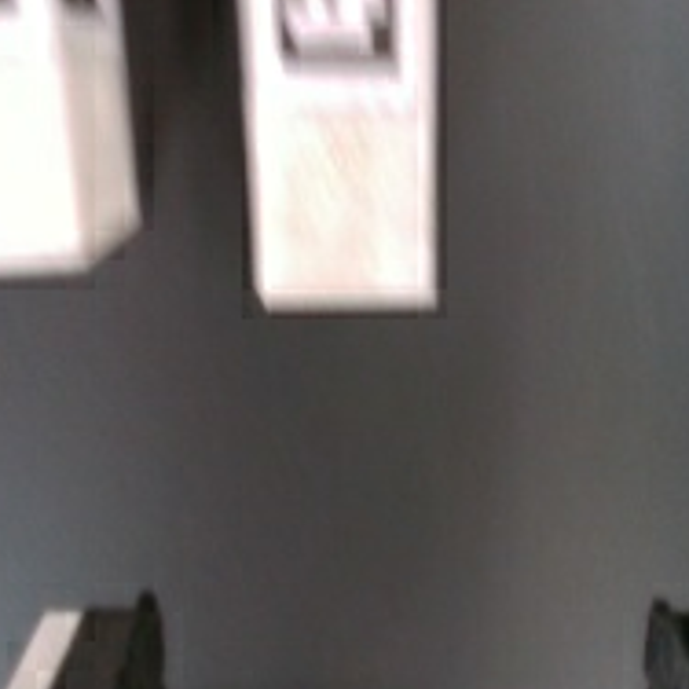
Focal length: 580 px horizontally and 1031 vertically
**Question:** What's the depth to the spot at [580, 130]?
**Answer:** The camera sees the spot at [580, 130] at a depth of 13 cm.

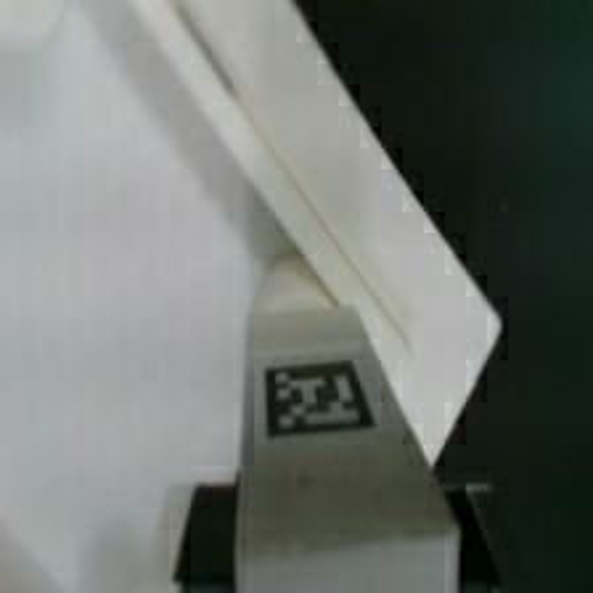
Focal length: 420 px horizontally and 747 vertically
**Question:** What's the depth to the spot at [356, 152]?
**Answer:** The camera sees the spot at [356, 152] at a depth of 12 cm.

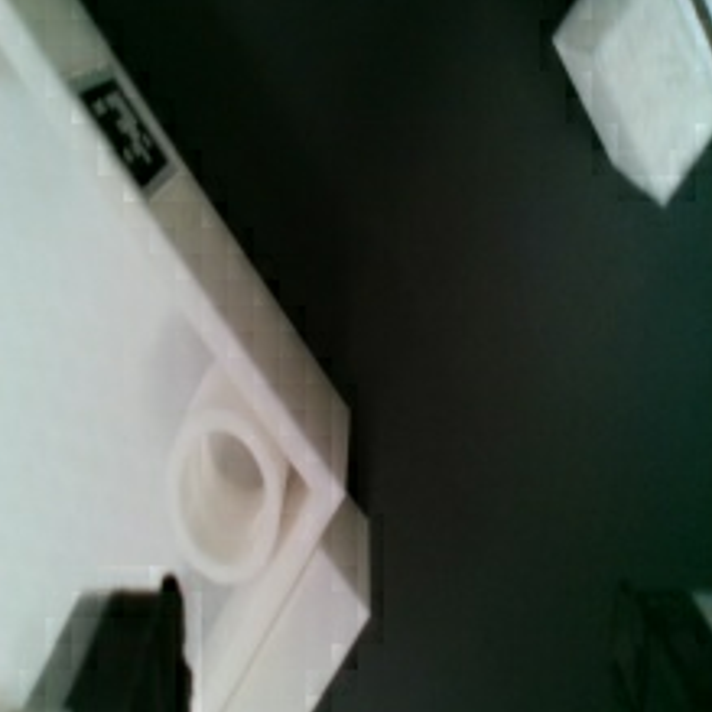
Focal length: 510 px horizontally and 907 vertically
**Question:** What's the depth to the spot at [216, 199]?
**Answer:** The camera sees the spot at [216, 199] at a depth of 16 cm.

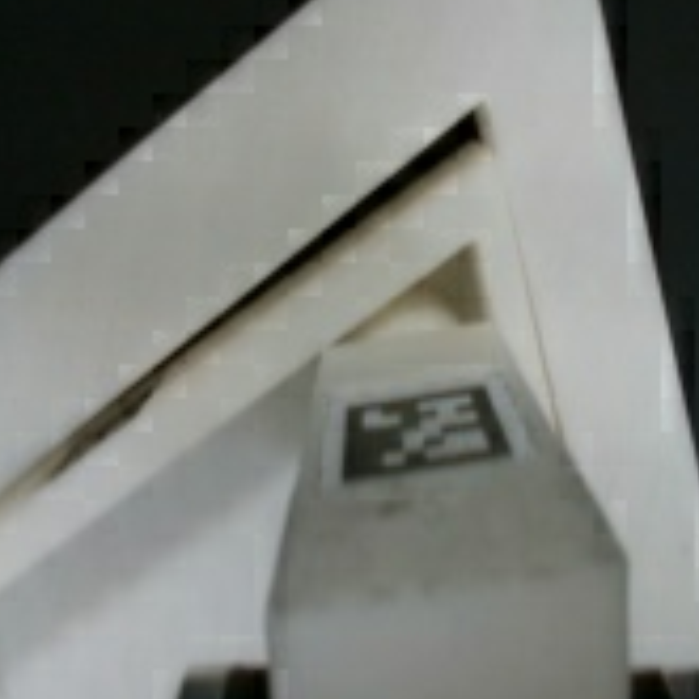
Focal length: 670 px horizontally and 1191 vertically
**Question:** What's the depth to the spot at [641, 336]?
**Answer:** The camera sees the spot at [641, 336] at a depth of 11 cm.

